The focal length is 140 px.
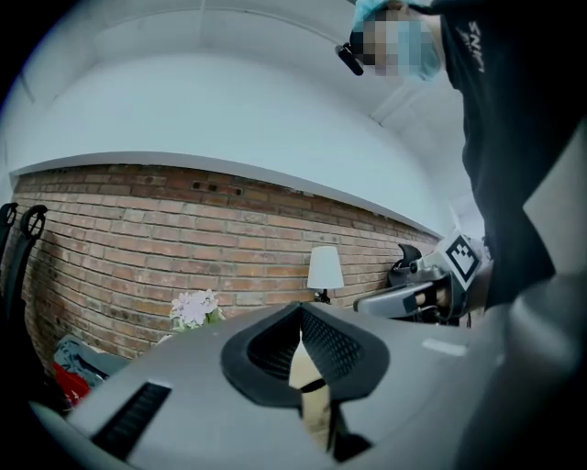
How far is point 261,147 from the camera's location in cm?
55.0

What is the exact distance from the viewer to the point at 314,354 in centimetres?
8.0

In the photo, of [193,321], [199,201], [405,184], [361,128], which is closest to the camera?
[193,321]

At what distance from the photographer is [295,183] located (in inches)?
24.87

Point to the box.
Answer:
[307,386]

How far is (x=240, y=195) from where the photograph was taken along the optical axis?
0.61 m

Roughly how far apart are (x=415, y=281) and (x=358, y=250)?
2.284ft

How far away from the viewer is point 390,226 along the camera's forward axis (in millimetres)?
1065

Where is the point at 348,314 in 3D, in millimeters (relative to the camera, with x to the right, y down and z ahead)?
(34, 52, 79)

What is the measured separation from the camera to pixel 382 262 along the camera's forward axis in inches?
36.25

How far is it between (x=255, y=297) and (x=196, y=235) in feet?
1.16

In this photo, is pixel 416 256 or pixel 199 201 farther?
pixel 416 256

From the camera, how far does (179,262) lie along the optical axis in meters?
0.44

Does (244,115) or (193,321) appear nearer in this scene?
(193,321)

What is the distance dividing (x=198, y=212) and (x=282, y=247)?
0.40m

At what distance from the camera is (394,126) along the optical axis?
1.39m

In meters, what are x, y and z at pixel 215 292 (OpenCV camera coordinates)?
(-0.313, 0.228, 0.474)

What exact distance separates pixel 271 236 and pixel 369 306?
1.723 feet
